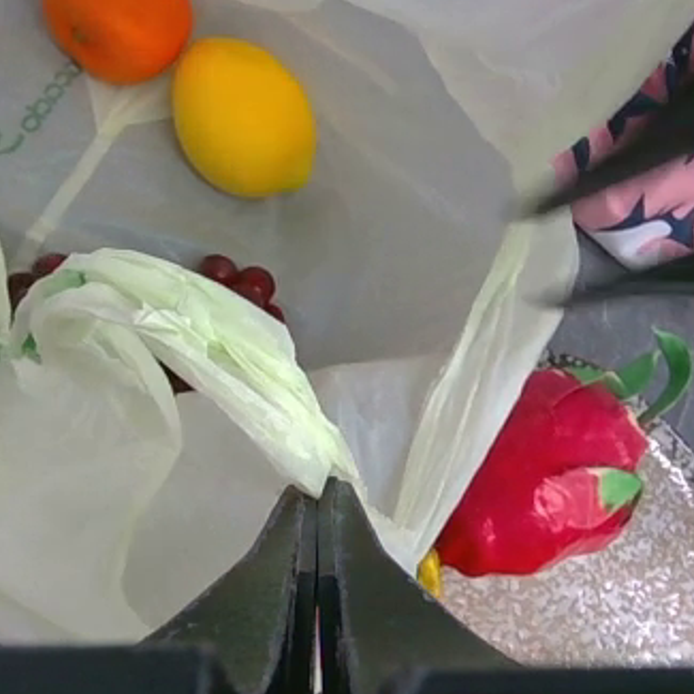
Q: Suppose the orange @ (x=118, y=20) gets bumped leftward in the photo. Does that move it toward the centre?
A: No
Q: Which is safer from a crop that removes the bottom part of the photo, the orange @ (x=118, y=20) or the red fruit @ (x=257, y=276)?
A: The orange
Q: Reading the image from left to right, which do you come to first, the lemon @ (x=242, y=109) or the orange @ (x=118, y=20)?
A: The orange
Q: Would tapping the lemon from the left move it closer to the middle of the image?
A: Yes
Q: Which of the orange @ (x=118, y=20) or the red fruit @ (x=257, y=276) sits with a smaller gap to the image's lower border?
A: The red fruit
